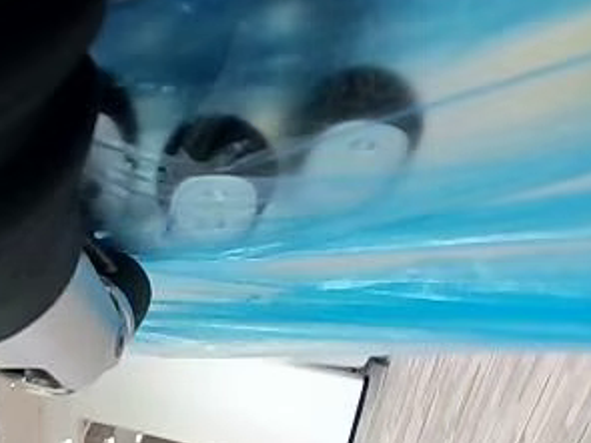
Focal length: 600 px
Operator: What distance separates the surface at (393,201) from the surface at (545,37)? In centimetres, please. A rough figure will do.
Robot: 4
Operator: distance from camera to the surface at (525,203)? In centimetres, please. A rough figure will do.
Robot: 13
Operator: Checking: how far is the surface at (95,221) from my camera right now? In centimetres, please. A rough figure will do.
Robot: 10
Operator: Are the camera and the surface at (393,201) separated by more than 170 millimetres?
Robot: nope
